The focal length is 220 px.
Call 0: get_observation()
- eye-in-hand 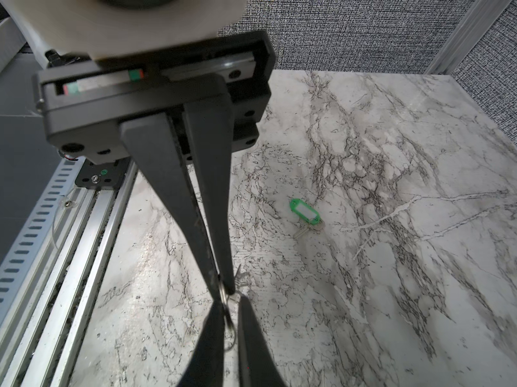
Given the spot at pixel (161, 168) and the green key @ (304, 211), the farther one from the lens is the green key @ (304, 211).
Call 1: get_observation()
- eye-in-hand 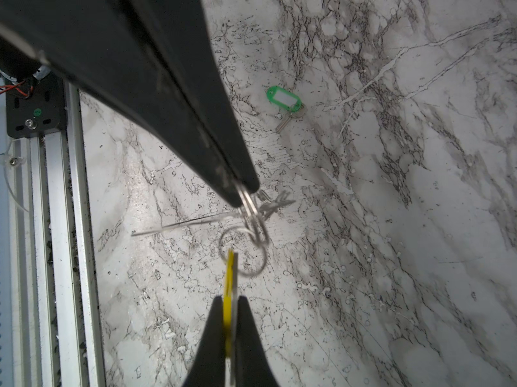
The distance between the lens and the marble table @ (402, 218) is 29 cm.
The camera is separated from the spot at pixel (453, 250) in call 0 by 34 cm.
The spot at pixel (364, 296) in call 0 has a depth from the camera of 29 cm.
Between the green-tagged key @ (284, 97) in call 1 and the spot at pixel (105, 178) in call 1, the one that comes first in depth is the spot at pixel (105, 178) in call 1.
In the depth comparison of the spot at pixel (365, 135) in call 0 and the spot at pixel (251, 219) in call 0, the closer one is the spot at pixel (251, 219) in call 0.
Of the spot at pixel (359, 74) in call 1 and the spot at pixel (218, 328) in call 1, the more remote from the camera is the spot at pixel (359, 74) in call 1.
